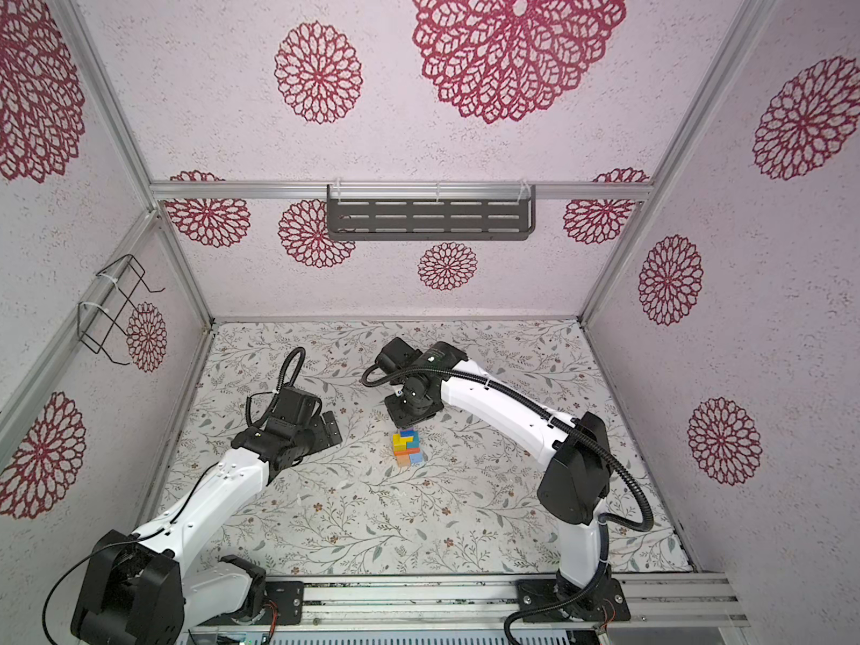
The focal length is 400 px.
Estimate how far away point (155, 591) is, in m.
0.396
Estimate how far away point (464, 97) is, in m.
0.817
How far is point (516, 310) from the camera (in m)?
1.280
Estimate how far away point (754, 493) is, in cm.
73.1
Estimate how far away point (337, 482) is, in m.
0.913
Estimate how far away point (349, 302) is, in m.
1.241
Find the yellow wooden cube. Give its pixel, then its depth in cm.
(397, 437), 89.7 cm
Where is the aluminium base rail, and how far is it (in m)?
(690, 600), 0.773 m
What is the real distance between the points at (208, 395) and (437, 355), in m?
0.714
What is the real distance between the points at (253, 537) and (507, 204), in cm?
96.4
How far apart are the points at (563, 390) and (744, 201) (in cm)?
53.5
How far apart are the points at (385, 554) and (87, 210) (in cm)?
89.8
